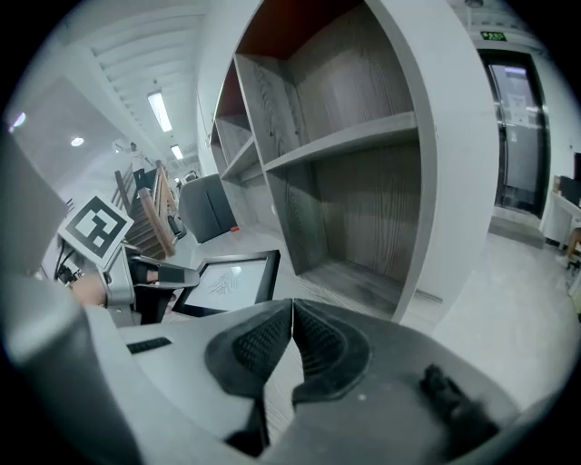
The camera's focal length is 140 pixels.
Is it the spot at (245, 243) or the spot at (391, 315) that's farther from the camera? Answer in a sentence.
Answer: Between the spot at (245, 243) and the spot at (391, 315), the object deeper in the scene is the spot at (245, 243).
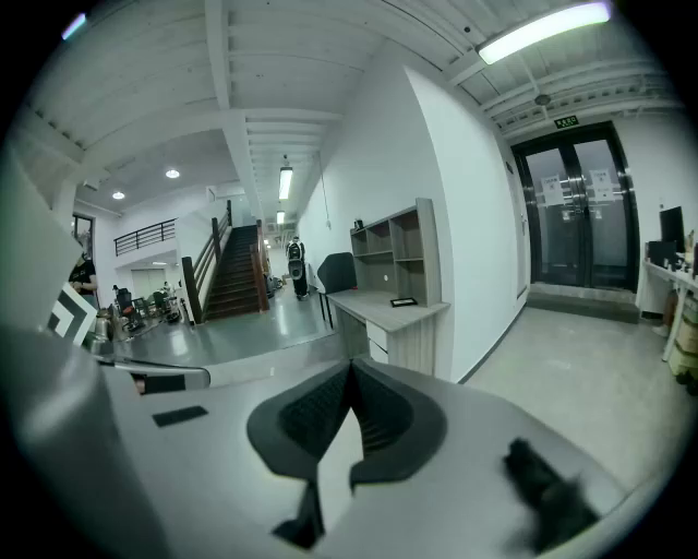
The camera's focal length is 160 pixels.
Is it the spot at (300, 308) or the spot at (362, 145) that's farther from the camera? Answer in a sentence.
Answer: Between the spot at (300, 308) and the spot at (362, 145), the object deeper in the scene is the spot at (300, 308).
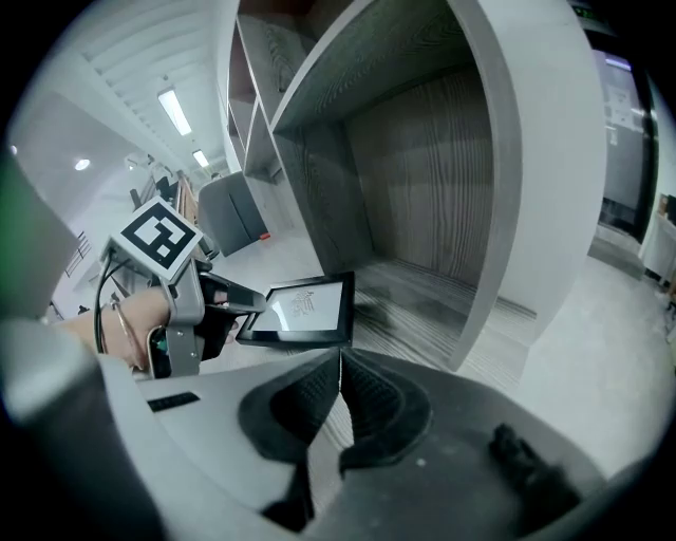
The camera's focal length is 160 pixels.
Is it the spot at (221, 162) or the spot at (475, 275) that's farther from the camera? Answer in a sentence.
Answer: Between the spot at (221, 162) and the spot at (475, 275), the object deeper in the scene is the spot at (221, 162).
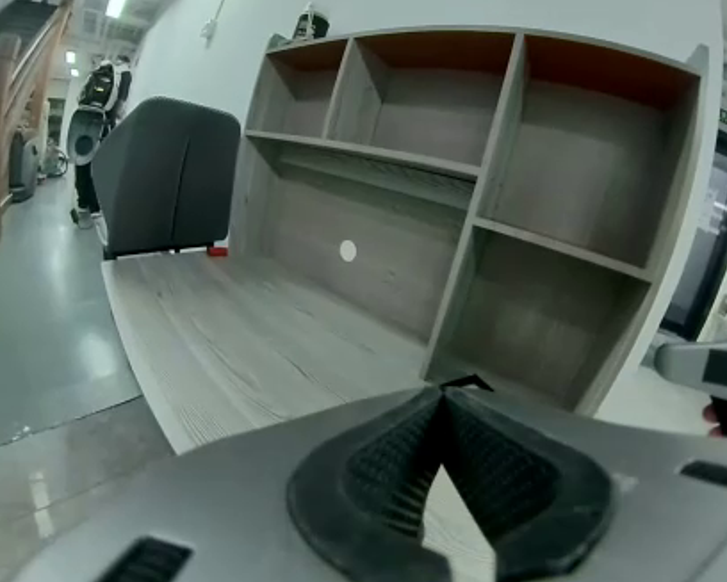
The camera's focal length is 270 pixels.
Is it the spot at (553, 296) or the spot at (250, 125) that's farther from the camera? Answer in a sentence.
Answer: Between the spot at (553, 296) and the spot at (250, 125), the object deeper in the scene is the spot at (250, 125).
